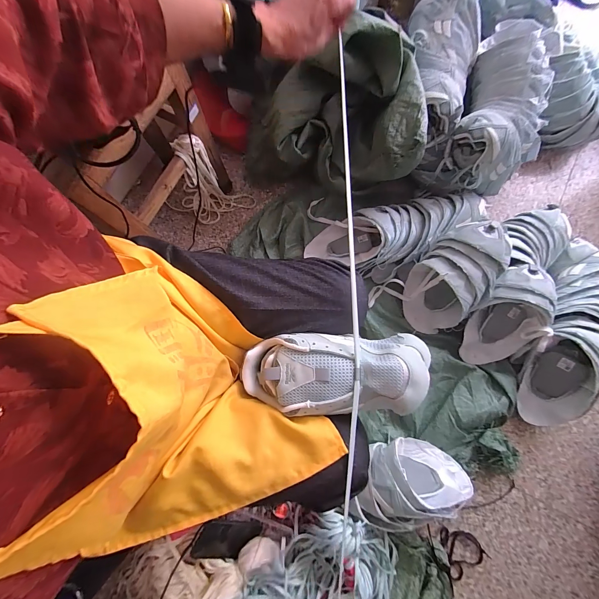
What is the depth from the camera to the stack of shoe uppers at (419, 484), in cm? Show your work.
Edge pixels: (357, 495), (473, 494)
Real size across the view ≈ 26.0 cm
Size in pixels = sqrt((473 - 357)^2 + (495 - 494)^2) = 116 px
Focal length ≈ 280 px
Distance from the camera = focal length * real size / size in pixels = 280 * 26.0 / 116 = 62.8 cm
